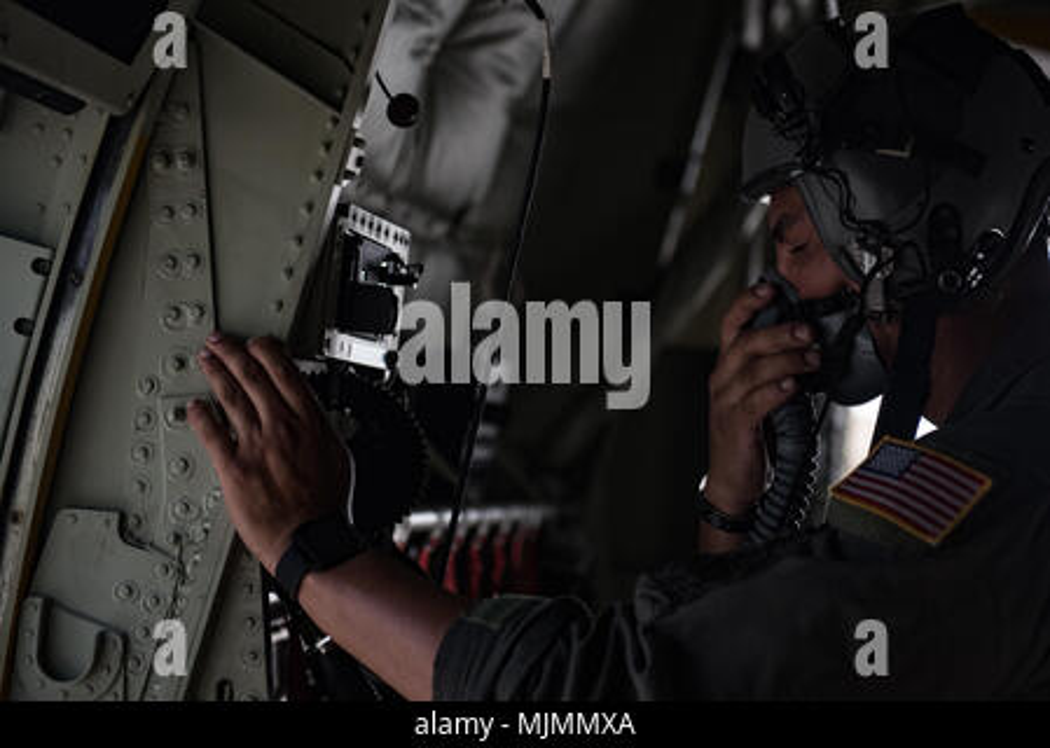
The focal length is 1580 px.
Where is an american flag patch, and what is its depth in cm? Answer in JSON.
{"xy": [913, 489], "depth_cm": 97.4}
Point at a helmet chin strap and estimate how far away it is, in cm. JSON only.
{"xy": [910, 372], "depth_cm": 110.6}
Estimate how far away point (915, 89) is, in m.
1.128
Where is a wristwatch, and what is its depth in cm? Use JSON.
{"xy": [319, 550], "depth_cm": 102.7}
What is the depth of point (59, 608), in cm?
119.2
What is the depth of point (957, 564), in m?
0.951
